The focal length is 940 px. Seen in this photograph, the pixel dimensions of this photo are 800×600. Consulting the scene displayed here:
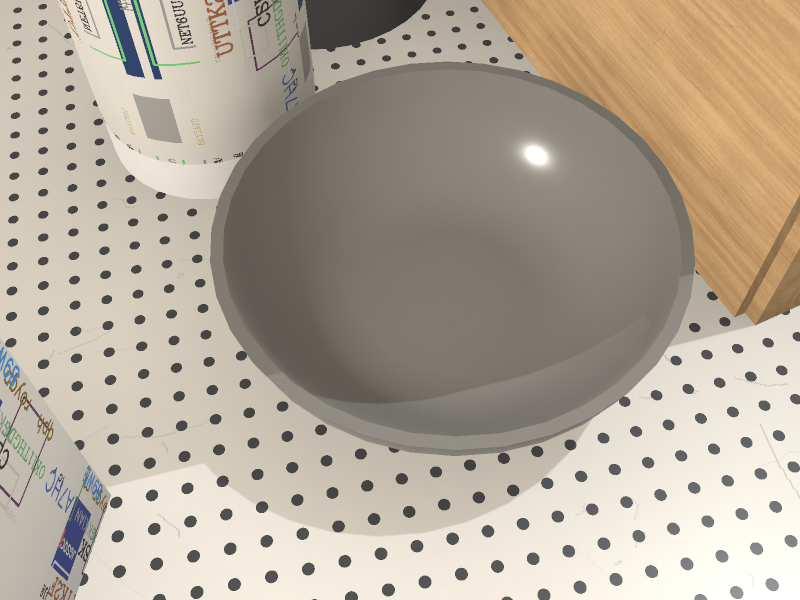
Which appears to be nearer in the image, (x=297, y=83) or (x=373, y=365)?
(x=373, y=365)

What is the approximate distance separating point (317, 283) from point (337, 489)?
0.182 ft

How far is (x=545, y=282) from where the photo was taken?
0.250 meters

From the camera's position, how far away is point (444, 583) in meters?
0.210

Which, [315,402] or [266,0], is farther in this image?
[266,0]

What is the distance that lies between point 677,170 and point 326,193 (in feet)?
0.305

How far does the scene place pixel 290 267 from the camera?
0.800 feet

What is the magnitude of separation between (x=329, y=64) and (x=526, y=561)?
169 mm

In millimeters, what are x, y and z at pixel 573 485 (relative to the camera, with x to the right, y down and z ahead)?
(41, 44, 222)

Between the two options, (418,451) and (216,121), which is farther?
(216,121)

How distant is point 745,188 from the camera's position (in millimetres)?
223

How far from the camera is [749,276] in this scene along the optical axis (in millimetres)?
234

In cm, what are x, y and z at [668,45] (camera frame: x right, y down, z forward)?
(6.5, -6.2, 23.0)

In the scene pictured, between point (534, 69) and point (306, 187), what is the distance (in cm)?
9.4

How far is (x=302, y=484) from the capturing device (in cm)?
22.3

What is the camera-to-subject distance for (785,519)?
21.7 cm

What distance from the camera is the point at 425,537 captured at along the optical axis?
21.6 centimetres
